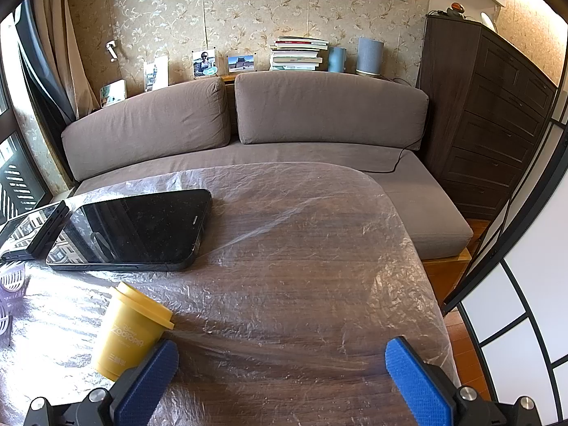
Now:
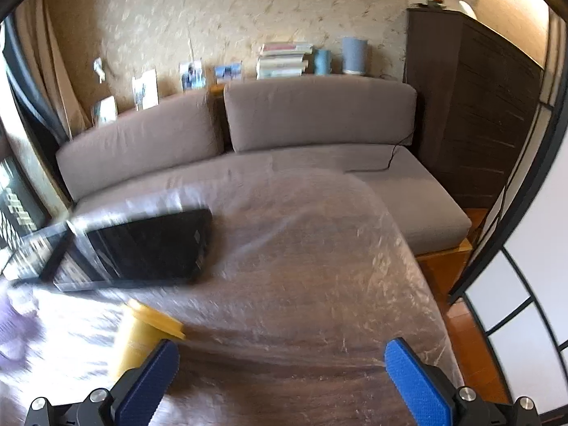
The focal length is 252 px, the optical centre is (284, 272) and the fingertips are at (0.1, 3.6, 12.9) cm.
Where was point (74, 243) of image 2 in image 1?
[71, 221]
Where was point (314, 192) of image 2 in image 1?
[321, 185]
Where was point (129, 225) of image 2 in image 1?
[126, 204]
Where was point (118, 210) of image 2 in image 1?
[117, 189]
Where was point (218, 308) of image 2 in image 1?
[212, 298]
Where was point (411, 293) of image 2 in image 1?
[416, 296]
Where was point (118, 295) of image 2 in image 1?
[108, 277]
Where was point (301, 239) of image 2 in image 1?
[304, 233]
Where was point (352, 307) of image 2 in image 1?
[354, 307]
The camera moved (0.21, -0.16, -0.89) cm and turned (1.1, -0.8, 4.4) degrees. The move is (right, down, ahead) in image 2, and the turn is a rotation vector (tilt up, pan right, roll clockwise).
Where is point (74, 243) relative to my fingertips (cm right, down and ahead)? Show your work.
Same point in image 1: (71, 221)
Lens distortion: too large to triangulate
Depth by eye: about 18.1 cm
Right of the camera: about -20.5 cm
Down from the camera: about -2.9 cm
From the fingertips = (right, down, depth) - fingertips = (-20.5, -2.9, 18.1) - (0.1, 3.6, 12.9) = (-20.6, -6.5, 5.2) cm
Would the fingertips close on that exact spot? no
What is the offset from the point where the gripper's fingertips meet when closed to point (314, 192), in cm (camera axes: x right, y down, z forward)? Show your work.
Same point in image 1: (321, 185)
Lens distortion: small
Without the rotation = (321, 185) rotated by (-1.1, 0.8, -4.4) degrees = (318, 188)
Shift in x = 318 - 314 = 4 px, too small to triangulate
Depth by eye: about 19.8 cm
Right of the camera: about 2.5 cm
Down from the camera: about -6.6 cm
From the fingertips = (right, down, depth) - fingertips = (2.5, -6.6, 19.8) - (0.1, 3.6, 12.9) = (2.4, -10.2, 6.9) cm
Would the fingertips close on that exact spot? no
